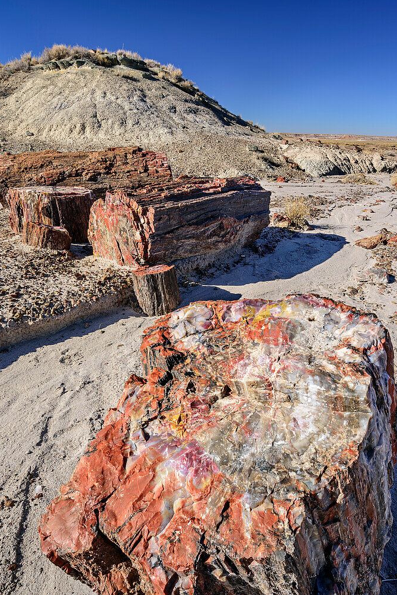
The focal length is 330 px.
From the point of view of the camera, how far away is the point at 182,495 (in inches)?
54.3

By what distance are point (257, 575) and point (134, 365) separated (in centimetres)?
241

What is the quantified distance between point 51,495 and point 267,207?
5.91 metres

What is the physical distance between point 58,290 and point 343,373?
3694mm

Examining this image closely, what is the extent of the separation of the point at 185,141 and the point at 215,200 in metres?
11.4

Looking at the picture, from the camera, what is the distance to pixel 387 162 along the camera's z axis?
17.3m

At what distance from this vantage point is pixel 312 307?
6.16 feet

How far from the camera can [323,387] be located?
4.92 feet

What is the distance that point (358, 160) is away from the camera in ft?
54.5

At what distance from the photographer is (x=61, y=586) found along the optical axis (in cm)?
183

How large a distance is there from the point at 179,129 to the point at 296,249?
487 inches

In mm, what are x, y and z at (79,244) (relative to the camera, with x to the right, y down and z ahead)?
(-2188, -981, 5990)

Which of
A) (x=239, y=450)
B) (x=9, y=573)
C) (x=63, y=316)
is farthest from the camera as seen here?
(x=63, y=316)

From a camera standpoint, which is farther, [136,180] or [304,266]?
[136,180]

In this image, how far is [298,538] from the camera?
1.14 meters

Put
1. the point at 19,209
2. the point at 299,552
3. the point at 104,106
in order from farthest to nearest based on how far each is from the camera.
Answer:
1. the point at 104,106
2. the point at 19,209
3. the point at 299,552

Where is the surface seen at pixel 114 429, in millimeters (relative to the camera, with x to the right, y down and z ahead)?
(-459, 722, 1798)

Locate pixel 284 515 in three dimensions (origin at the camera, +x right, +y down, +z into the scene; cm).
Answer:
(30, 77, 117)

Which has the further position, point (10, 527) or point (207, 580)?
point (10, 527)

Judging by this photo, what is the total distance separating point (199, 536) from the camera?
1.24 metres

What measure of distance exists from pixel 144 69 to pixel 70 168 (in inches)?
674

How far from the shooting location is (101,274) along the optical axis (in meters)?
4.71
